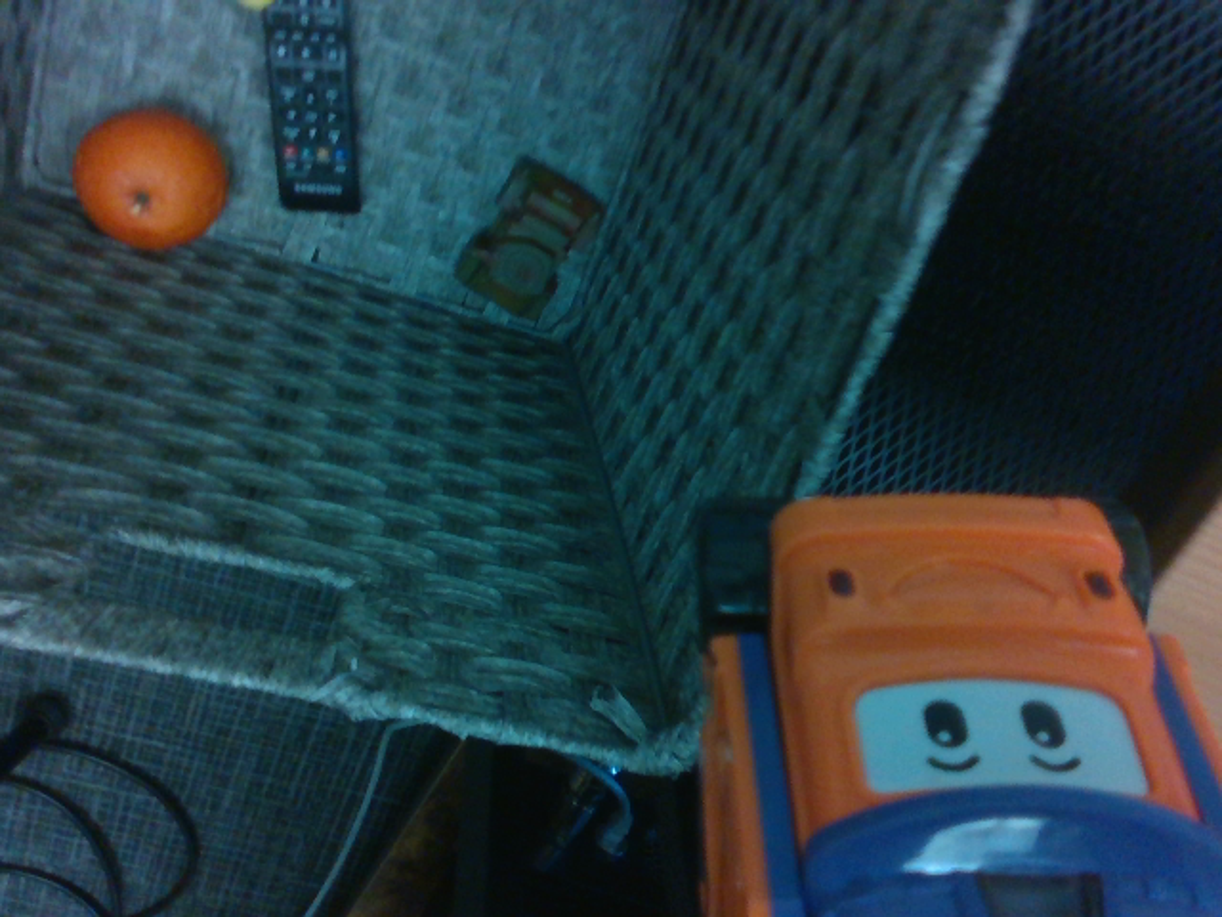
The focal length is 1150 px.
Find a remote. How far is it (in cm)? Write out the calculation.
Position in the image: (314, 115)
Opposite edges: (272, 109), (352, 104)
Apparent span = √((352 - 272)² + (109 - 104)²) = 80 px
True span ≈ 4.3 cm
Distance from the camera = focal length × true span / apparent span = 1150 × 4.3 / 80 = 61.8 cm
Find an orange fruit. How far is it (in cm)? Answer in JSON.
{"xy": [149, 180], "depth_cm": 61.2}
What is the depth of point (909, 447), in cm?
71.5
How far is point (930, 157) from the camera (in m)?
0.343
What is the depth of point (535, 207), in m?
0.678
